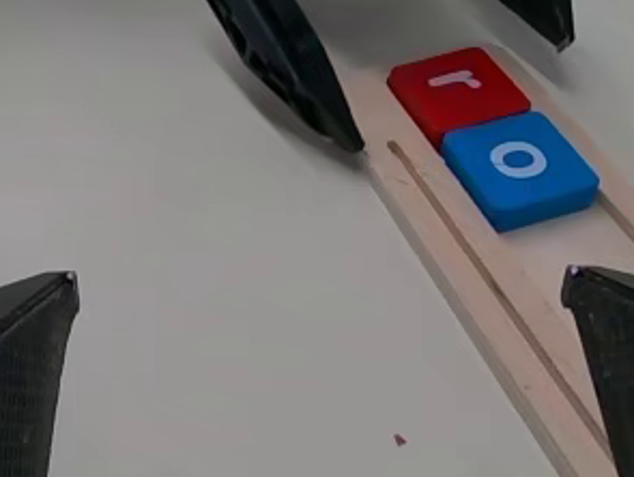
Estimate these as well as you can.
How far is the spot at (351, 246) from the spot at (228, 87) (inches)? Reply in plain English.
=> I'd say 3 inches.
am i right that the spot at (420, 306) is further from camera than the spot at (415, 54)
=> No.
In this image, is the spot at (351, 246) over 20 inches away from the camera?
=> No.
At what distance from the camera does the spot at (228, 87) appear (inches)? Reply in plain English.
=> That's 10 inches.
distance from camera to the spot at (525, 325) (inches)? Reply in plain English.
=> Maybe 8 inches.
